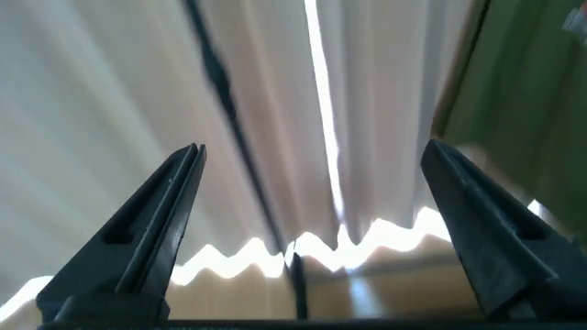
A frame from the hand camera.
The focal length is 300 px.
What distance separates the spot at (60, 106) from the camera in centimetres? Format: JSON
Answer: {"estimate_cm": 61.3}
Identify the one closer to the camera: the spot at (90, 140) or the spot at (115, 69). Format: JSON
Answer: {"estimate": "spot at (115, 69)"}
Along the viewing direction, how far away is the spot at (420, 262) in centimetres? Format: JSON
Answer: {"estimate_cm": 96.7}
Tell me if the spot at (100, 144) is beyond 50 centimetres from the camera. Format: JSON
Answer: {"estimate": true}
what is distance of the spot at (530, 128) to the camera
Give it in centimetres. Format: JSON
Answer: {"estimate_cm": 54.0}
